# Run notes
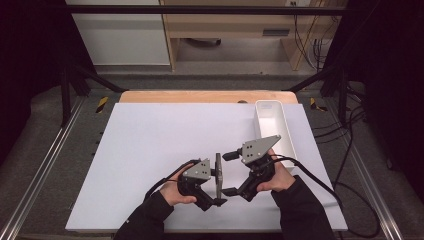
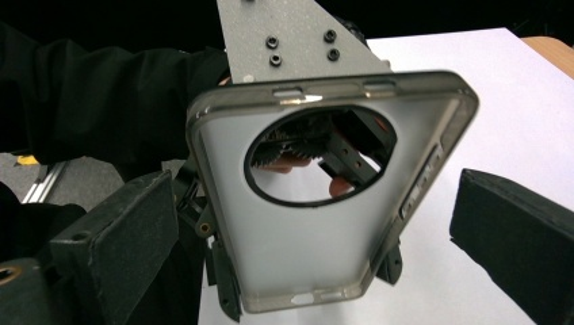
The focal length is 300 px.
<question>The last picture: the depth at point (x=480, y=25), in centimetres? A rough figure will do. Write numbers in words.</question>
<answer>one hundred twenty-one centimetres</answer>
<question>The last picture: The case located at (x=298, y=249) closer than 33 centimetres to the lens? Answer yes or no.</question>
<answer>yes</answer>
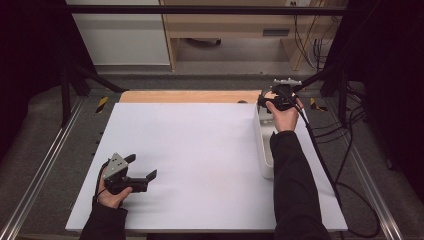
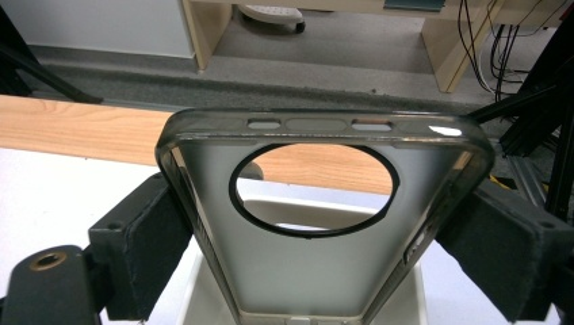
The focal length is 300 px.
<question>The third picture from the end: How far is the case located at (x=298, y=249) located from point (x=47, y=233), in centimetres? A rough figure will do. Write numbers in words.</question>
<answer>twenty-eight centimetres</answer>
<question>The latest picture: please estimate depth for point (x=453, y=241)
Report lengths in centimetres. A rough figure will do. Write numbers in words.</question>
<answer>eight centimetres</answer>
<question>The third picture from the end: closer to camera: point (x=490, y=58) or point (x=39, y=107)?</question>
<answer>point (x=39, y=107)</answer>
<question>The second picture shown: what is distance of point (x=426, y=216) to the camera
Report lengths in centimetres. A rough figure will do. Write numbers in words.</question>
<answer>twenty-eight centimetres</answer>
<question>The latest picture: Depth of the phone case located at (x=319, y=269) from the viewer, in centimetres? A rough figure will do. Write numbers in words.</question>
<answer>ten centimetres</answer>
